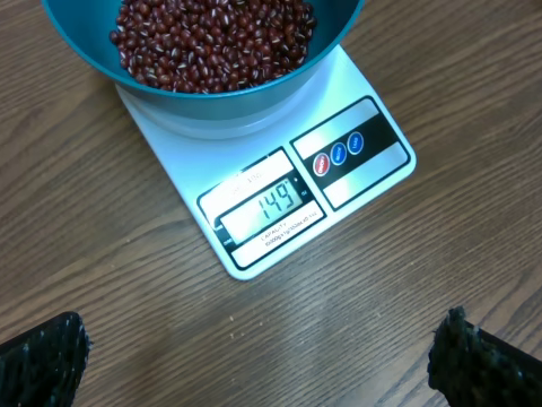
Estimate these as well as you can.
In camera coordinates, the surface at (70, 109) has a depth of 10.6 in.
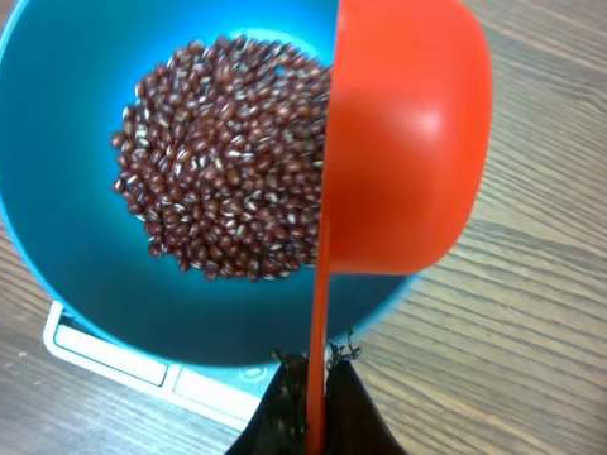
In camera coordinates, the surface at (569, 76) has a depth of 9.3 in.
